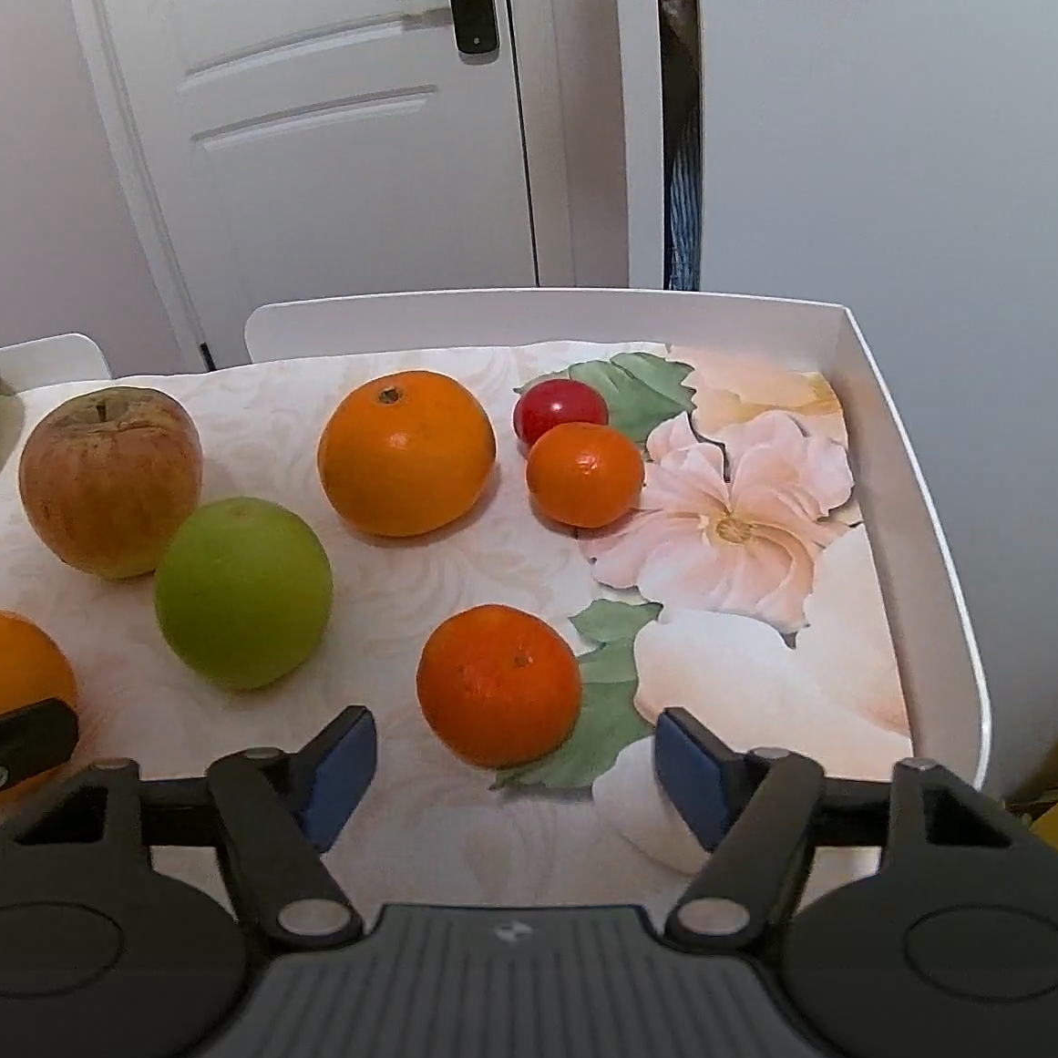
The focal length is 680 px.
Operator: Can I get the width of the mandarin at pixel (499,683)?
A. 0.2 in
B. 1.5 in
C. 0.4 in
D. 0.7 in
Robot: B
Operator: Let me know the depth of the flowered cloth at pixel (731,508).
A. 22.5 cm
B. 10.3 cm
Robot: A
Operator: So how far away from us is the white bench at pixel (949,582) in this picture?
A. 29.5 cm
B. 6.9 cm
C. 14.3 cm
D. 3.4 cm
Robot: C
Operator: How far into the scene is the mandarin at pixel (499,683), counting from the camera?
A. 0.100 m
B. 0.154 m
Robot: B
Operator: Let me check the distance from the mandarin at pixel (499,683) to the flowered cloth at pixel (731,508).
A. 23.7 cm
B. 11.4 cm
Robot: B
